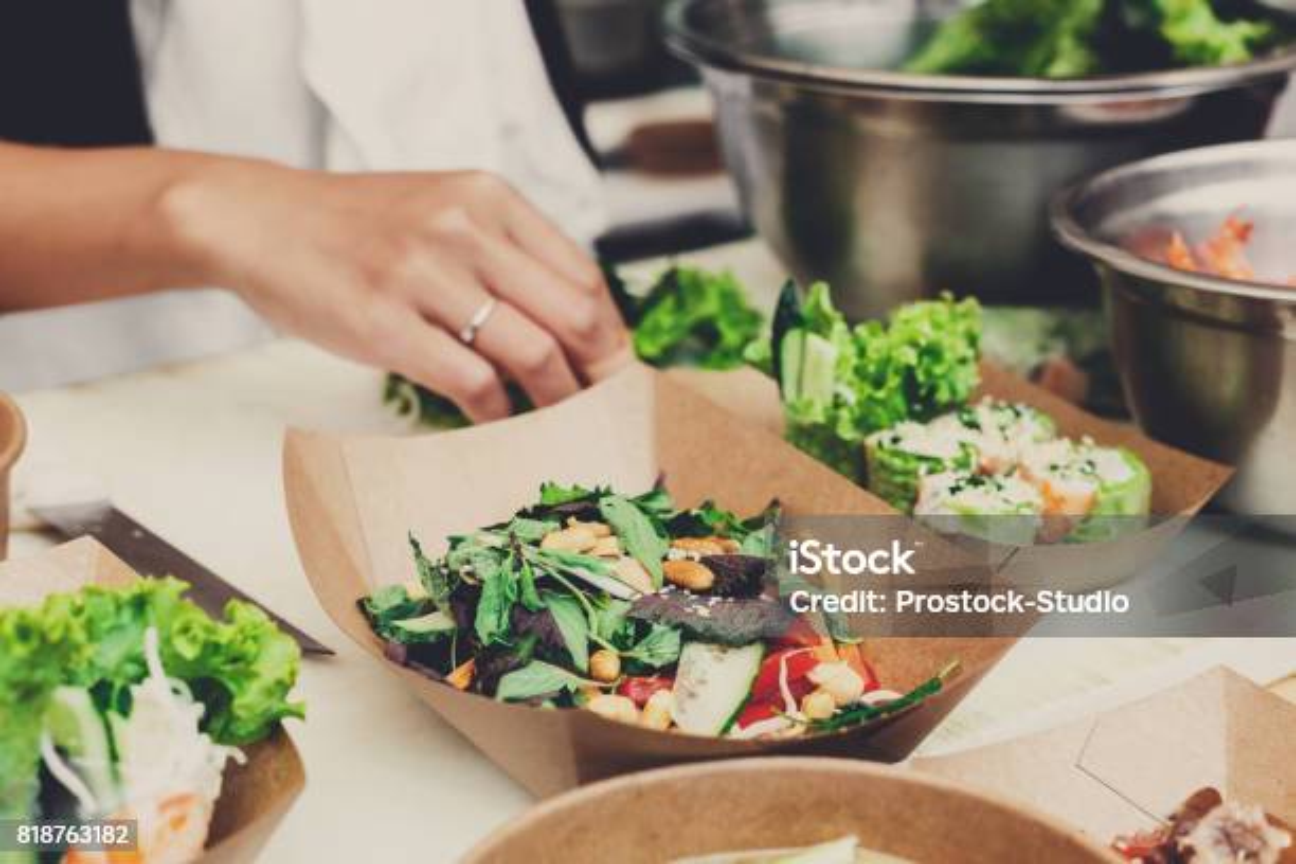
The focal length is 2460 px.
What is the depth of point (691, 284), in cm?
80.9
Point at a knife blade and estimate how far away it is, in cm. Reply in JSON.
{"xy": [157, 558], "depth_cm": 66.1}
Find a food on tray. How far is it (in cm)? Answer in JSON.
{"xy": [632, 621], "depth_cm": 60.2}
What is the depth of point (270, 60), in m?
0.945
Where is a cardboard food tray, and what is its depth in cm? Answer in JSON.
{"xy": [577, 450], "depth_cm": 69.8}
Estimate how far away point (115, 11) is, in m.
0.939
